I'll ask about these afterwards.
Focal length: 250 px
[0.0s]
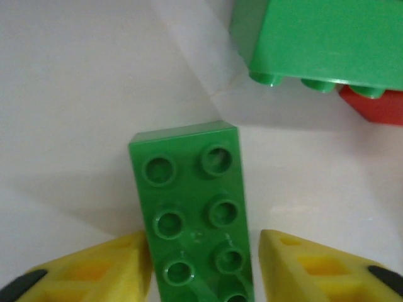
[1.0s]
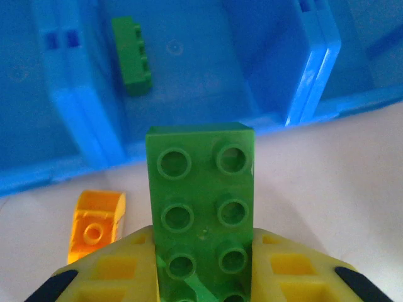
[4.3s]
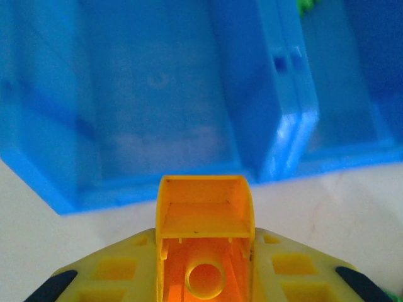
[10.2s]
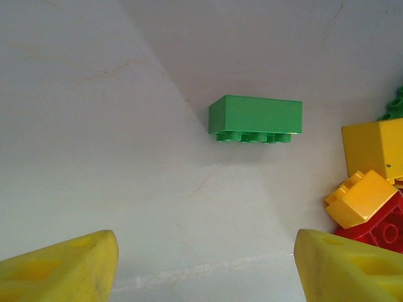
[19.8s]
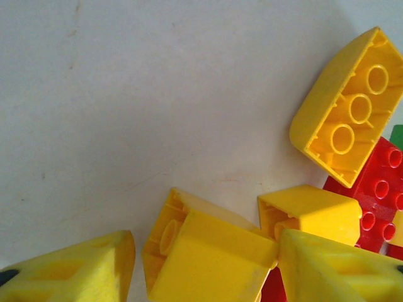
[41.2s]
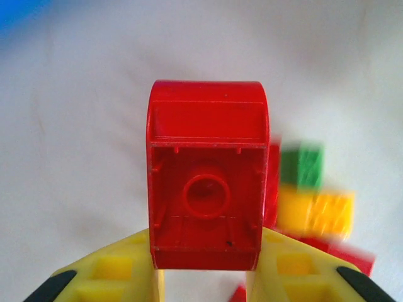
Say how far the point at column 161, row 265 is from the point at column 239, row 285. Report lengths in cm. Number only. 14.4
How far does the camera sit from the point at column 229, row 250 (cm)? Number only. 6.9
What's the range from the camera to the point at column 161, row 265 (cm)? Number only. 7.0
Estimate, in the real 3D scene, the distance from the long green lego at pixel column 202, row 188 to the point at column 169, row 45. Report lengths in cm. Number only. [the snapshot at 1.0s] 22.1
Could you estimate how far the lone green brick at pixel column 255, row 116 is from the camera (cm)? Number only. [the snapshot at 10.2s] 13.6
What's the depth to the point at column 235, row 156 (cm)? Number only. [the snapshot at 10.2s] 16.6
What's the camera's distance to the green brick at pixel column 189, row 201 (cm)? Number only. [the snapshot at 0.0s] 7.2
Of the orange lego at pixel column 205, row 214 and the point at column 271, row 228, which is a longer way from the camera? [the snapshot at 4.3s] point at column 271, row 228
